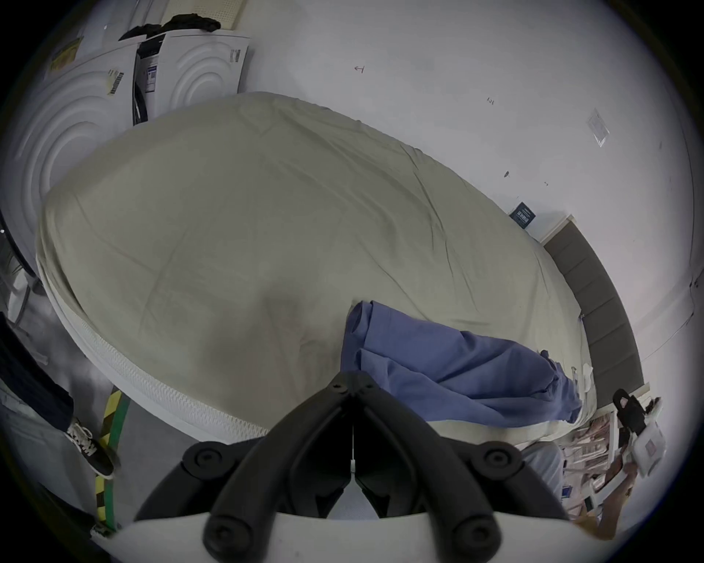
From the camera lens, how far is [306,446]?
52mm

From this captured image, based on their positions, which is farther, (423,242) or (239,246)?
(423,242)

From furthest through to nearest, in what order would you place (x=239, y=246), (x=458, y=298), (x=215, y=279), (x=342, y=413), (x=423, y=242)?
(x=423, y=242) > (x=458, y=298) > (x=239, y=246) > (x=215, y=279) > (x=342, y=413)

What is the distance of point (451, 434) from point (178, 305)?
332 millimetres

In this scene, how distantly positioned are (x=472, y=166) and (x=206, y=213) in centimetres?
126.3

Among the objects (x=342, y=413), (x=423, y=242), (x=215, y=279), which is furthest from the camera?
(x=423, y=242)

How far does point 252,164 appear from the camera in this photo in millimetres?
305

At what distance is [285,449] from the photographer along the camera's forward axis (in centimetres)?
4.8

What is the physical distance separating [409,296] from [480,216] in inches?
22.59

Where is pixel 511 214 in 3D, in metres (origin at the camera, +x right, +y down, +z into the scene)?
(1.044, -0.448, 1.063)

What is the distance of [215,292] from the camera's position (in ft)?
0.58

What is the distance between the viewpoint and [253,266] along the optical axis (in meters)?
0.21

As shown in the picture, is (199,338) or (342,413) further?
(199,338)

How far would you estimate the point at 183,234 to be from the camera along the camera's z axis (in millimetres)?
192

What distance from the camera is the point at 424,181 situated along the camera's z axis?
1.826ft

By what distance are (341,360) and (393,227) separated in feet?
0.80

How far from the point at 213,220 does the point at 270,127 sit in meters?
0.38

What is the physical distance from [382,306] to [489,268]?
361 mm

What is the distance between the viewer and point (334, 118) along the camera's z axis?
26.12 inches

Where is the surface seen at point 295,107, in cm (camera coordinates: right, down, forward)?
(-22.4, -69.5, 61.6)

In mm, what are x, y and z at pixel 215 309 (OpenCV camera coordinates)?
(-129, 25, 168)

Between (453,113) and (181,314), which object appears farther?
(453,113)

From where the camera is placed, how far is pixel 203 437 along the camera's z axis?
0.11 metres
